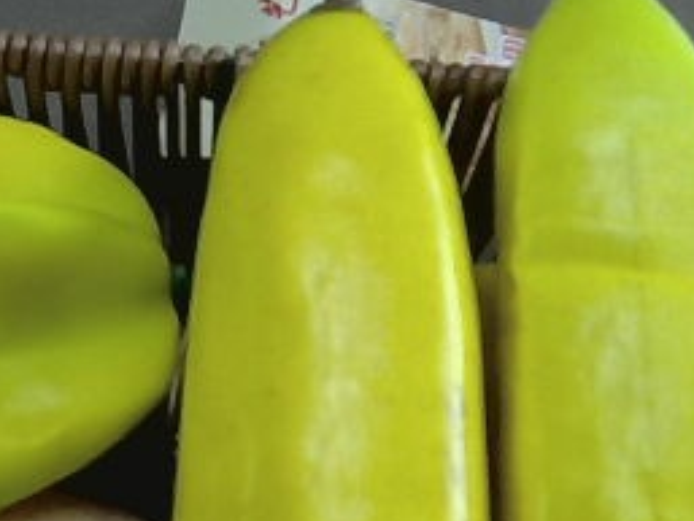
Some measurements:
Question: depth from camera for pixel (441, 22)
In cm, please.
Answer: Looks like 25.5 centimeters.

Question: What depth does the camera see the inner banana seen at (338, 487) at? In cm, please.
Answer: The inner banana seen at (338, 487) sits about 14.0 centimeters away.

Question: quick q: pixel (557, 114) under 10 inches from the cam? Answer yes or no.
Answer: yes

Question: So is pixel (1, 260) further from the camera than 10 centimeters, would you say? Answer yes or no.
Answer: yes

